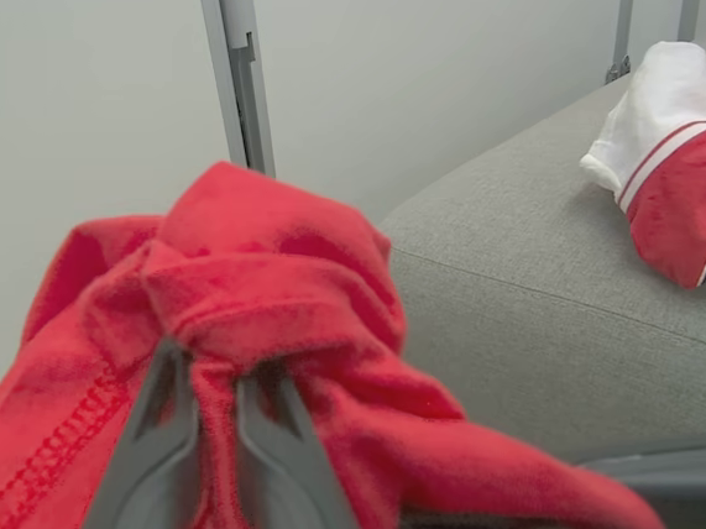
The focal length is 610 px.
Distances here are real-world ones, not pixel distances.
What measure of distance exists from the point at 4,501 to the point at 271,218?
0.064m

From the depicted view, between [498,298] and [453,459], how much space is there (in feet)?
1.380

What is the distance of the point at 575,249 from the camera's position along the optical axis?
0.502 m

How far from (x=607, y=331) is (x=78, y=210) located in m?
0.510

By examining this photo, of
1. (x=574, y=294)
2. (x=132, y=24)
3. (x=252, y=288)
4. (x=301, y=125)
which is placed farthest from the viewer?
(x=301, y=125)

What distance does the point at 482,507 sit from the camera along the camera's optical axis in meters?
0.096

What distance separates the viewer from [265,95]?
78.8 cm

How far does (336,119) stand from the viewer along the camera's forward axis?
35.51 inches

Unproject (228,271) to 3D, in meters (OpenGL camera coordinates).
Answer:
(-0.020, -0.001, -0.094)

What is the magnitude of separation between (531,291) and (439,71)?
661 millimetres

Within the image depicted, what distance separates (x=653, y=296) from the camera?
44.9 centimetres

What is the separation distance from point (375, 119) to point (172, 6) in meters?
0.389

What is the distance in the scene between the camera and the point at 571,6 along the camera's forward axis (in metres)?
1.334

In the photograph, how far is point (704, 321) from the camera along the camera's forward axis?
425 mm

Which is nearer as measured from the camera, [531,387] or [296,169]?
[531,387]

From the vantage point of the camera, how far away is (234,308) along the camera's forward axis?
91 mm

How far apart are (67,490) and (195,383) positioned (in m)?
0.028

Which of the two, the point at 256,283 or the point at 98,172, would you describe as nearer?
the point at 256,283

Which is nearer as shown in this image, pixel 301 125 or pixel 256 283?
pixel 256 283

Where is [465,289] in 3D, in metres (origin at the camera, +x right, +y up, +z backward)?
(0.090, -0.022, -0.523)

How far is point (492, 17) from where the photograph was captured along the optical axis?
113.4 centimetres

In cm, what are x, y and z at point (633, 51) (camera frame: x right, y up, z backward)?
(64.2, 49.4, -158.1)

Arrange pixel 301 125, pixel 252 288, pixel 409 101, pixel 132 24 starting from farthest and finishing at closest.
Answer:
pixel 409 101 → pixel 301 125 → pixel 132 24 → pixel 252 288
